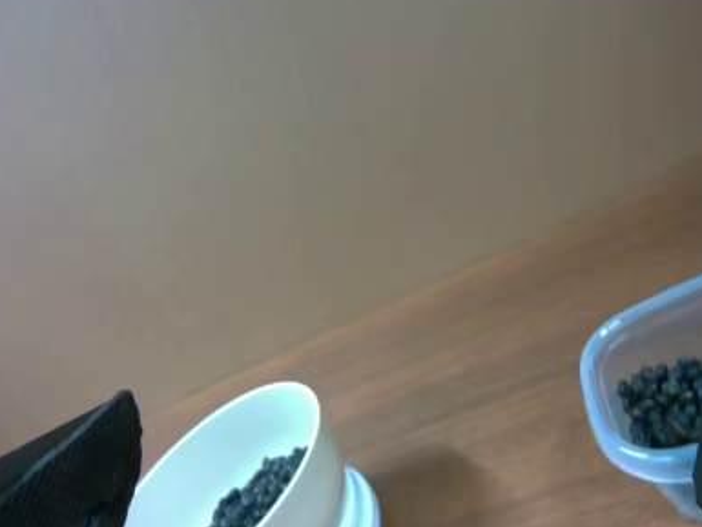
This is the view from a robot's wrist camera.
> The white bowl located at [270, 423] — left of the gripper or not?
A: No
B: Yes
B
> What's the remaining forward stroke to the white bowl?
A: 7 inches
B: 11 inches
B
